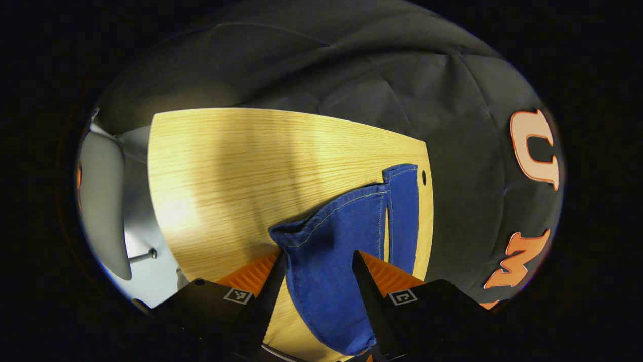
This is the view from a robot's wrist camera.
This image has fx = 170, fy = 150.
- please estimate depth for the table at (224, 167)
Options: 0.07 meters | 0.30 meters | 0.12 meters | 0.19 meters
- 0.12 meters
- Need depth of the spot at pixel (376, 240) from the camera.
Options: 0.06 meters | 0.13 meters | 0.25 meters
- 0.25 meters
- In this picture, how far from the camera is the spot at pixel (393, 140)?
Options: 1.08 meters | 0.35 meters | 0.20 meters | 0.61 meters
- 0.35 meters
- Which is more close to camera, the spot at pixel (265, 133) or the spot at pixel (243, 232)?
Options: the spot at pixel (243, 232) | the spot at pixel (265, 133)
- the spot at pixel (243, 232)
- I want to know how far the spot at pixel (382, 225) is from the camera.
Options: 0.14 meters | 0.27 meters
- 0.27 meters
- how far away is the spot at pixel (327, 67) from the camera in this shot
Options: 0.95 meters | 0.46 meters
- 0.46 meters
